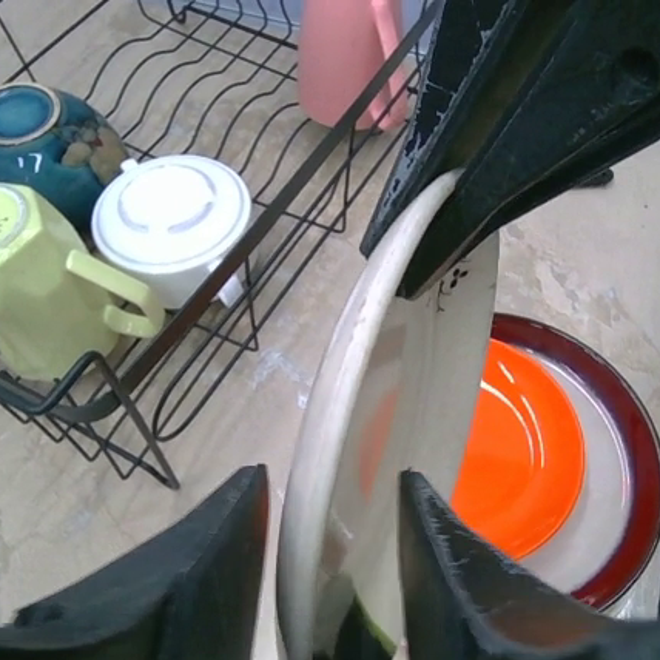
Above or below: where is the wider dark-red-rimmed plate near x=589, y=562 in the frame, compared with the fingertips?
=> Below.
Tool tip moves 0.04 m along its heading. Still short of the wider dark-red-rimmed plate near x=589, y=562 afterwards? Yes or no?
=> Yes.
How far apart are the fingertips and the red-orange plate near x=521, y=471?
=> Approximately 0.262 m.
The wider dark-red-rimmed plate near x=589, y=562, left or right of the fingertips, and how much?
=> Right by 0.133 m.
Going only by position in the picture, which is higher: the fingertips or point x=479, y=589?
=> The fingertips.
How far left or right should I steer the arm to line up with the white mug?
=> Left by 0.118 m.
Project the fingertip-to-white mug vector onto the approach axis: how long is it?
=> Approximately 0.285 m.
